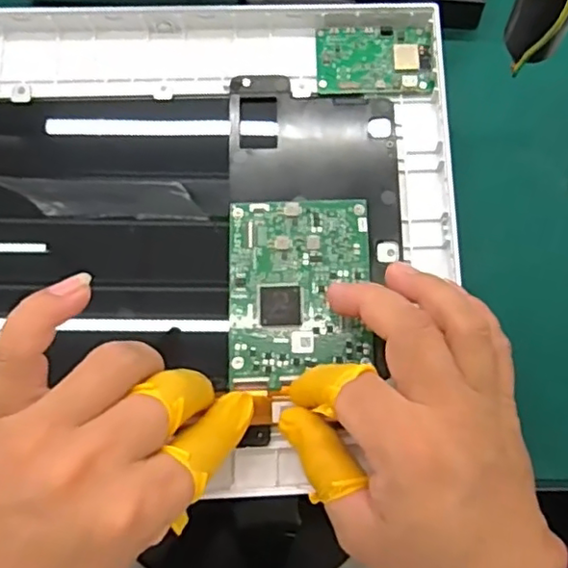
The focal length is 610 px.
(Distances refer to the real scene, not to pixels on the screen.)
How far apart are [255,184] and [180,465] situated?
0.489 ft

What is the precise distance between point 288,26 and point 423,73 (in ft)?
0.261

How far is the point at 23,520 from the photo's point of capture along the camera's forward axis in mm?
216

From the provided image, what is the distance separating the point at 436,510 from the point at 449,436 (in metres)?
0.028

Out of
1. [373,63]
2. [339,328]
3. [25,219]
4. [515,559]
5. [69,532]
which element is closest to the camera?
[69,532]

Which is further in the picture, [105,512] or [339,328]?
[339,328]

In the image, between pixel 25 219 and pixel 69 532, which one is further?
pixel 25 219

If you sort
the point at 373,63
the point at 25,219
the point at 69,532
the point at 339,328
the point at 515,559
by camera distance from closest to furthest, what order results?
the point at 69,532 → the point at 515,559 → the point at 339,328 → the point at 373,63 → the point at 25,219

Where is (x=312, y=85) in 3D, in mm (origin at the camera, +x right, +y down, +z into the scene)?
(17, -109, 335)

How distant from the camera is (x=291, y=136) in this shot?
0.329 metres

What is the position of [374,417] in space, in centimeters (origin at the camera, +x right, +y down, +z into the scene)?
(3.6, 5.2, 23.7)

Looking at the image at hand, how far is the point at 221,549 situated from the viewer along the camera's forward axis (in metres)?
0.557

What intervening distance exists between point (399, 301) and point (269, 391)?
0.266 feet

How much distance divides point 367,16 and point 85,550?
0.289 meters

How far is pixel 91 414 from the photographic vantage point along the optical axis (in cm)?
22.8

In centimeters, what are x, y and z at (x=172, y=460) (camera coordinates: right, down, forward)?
(-4.0, 6.5, 23.3)

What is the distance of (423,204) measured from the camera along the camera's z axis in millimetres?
317

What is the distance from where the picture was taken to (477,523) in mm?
227

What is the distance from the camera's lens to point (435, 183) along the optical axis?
321 mm

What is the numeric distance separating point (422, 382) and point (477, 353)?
0.089 feet

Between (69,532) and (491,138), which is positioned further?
(491,138)

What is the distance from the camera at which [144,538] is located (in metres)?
0.224

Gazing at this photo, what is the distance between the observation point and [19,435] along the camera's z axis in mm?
223
